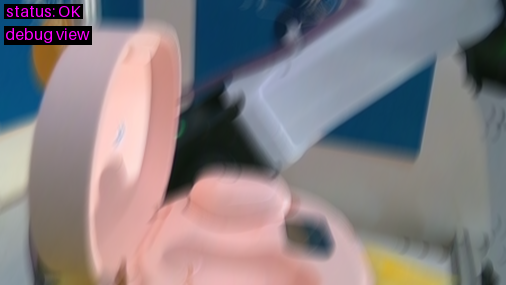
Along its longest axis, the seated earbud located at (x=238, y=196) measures 0.9 inches.
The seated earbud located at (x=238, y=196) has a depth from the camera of 3.6 inches.
